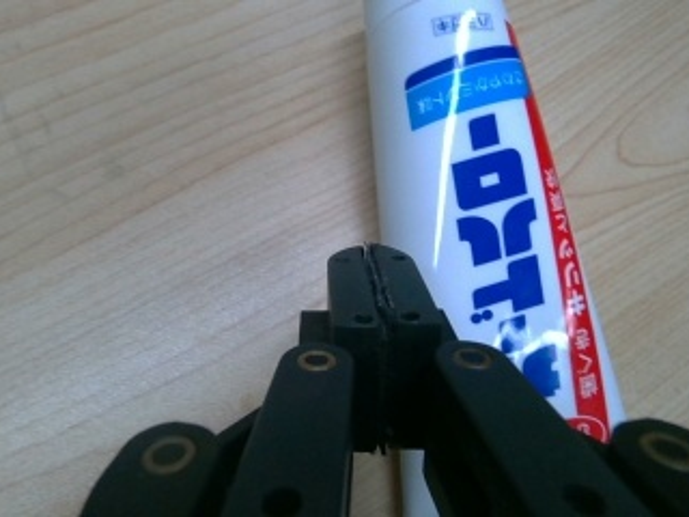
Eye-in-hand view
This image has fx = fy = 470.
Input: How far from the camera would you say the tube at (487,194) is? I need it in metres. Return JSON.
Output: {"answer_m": 0.121}
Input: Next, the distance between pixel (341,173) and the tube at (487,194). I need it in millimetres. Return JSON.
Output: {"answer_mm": 44}
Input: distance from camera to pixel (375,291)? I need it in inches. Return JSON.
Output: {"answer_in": 3.4}
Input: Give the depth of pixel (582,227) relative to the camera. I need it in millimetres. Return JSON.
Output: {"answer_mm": 149}
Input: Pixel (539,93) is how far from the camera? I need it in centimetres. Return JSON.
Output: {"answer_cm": 16.3}
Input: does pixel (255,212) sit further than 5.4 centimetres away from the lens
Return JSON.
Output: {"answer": true}
